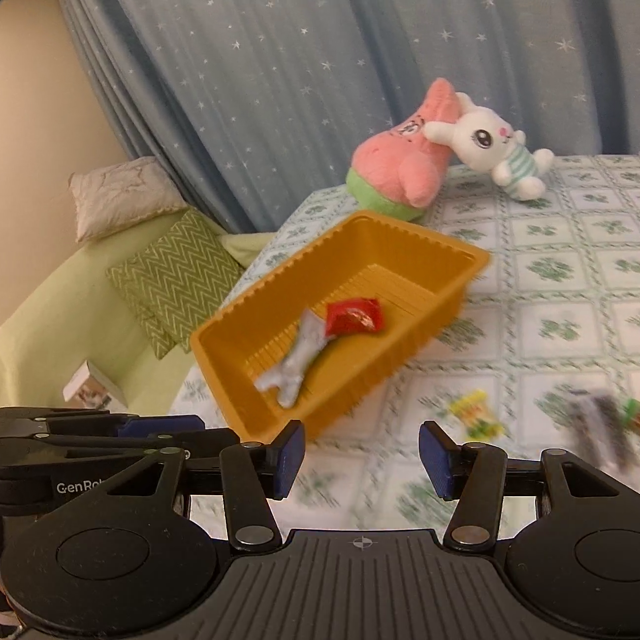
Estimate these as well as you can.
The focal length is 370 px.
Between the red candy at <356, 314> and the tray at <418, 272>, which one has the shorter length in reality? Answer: The red candy.
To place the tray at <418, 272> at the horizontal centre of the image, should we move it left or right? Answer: Left.
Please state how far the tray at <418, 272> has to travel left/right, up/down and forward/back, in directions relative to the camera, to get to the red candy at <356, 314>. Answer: Left by 7.0 centimetres / down by 5.0 centimetres / back by 3.1 centimetres.
